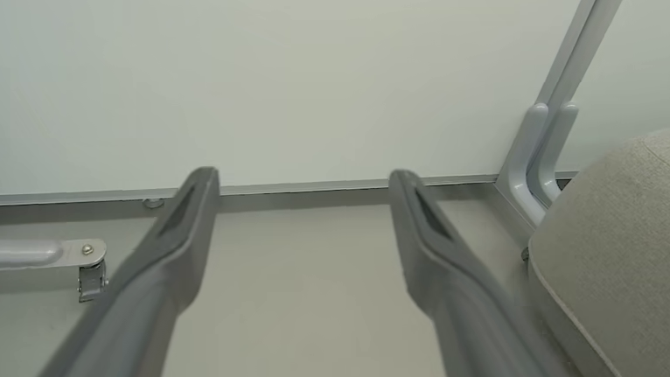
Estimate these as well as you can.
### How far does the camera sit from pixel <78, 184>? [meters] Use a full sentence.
Pixel <78, 184> has a depth from the camera of 0.620m.

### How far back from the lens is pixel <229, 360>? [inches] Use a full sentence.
Pixel <229, 360> is at a depth of 22.1in.

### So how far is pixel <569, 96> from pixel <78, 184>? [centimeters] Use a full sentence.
Measured point to point, pixel <569, 96> and pixel <78, 184> are 83.9cm apart.

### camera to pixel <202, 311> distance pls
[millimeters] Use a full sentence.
The camera is separated from pixel <202, 311> by 604mm.

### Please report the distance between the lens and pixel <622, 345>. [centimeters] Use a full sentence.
The depth of pixel <622, 345> is 50.2cm.

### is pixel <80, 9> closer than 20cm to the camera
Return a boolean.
false

